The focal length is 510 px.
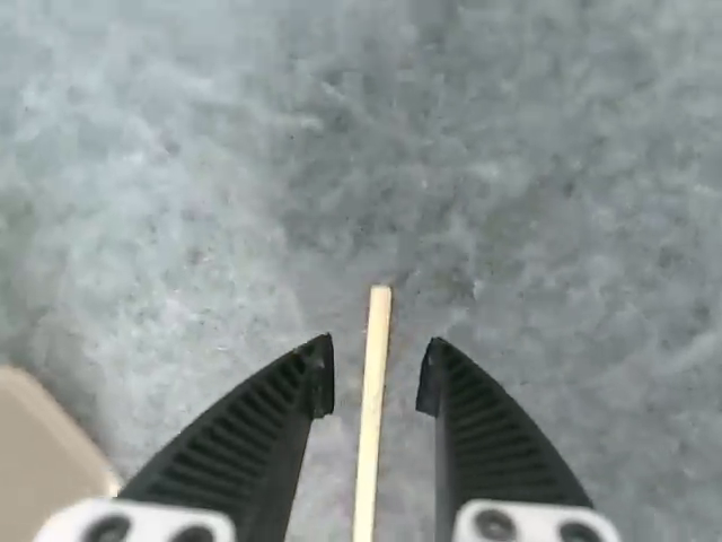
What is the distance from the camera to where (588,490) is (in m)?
0.147

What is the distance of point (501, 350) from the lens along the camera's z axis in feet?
0.471

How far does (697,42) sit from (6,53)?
0.618 feet

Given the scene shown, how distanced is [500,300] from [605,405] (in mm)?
41

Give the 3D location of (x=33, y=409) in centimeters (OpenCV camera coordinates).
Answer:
(-11.3, 4.6, 16.9)

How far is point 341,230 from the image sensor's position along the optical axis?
0.145 metres

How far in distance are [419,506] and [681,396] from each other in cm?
8.1

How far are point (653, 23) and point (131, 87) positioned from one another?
138mm

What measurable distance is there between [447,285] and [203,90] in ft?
0.284

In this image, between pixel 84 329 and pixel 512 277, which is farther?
pixel 84 329

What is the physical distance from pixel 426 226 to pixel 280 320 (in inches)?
2.07

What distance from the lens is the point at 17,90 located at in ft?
0.494

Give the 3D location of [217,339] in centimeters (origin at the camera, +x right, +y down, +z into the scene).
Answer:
(-4.8, 2.1, 15.8)

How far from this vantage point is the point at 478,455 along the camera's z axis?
90 mm

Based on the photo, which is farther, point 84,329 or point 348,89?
point 84,329

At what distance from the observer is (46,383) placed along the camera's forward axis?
0.570 feet

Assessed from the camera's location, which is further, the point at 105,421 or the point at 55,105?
the point at 105,421

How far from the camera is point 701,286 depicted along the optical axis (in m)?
0.132

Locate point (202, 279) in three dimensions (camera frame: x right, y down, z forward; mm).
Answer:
(-52, 3, 155)

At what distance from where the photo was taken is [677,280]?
13.3 centimetres

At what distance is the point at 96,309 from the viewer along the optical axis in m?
0.163
